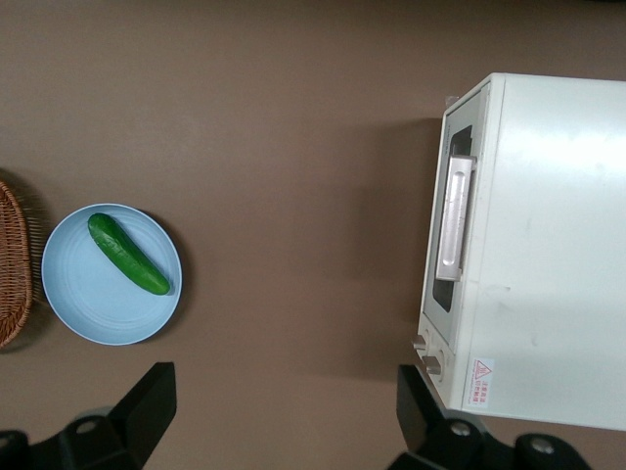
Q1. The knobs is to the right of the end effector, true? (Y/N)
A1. Y

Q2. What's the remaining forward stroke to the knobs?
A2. ~27.7 cm

